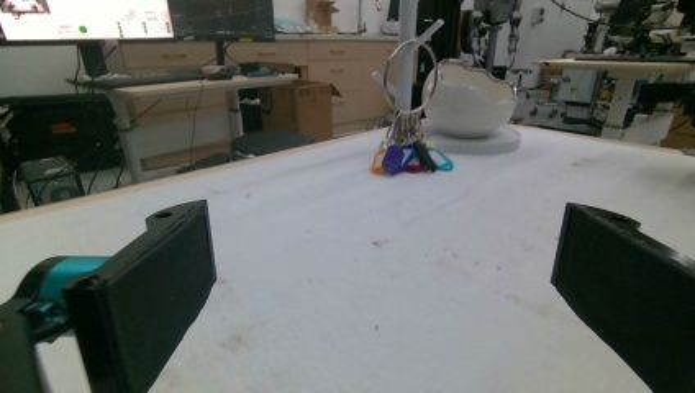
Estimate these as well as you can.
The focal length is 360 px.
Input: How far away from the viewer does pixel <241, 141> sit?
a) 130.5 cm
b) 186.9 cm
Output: a
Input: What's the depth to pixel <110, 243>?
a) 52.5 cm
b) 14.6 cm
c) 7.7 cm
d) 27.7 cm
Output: d
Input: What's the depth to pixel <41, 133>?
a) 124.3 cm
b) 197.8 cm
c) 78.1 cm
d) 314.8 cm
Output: b
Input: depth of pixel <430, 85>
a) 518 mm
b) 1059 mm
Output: a
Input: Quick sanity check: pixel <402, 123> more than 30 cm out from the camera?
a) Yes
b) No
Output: a
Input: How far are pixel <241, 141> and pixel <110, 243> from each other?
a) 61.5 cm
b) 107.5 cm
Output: b
